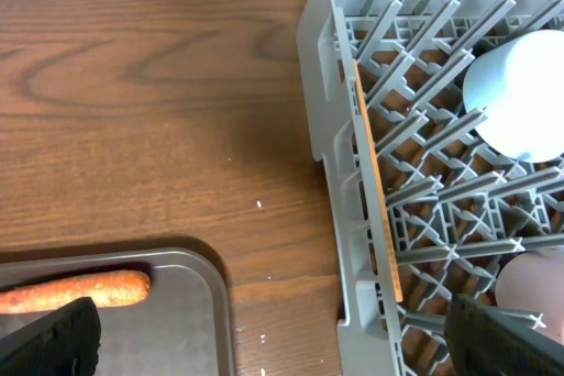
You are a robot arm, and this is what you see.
<question>How far ahead, along the approach direction, is the white cup seen at x=539, y=81 from the gripper fingers?</question>
<answer>Close to 22.9 centimetres.</answer>
<question>lateral delta fingertips to the grey rack seen at x=483, y=207</question>
<answer>About 21.2 centimetres right, I think.</answer>
<question>Alignment to the white cup seen at x=539, y=81, two components please: lateral and vertical.</question>
<answer>Just 22.2 centimetres right and 3.6 centimetres up.</answer>
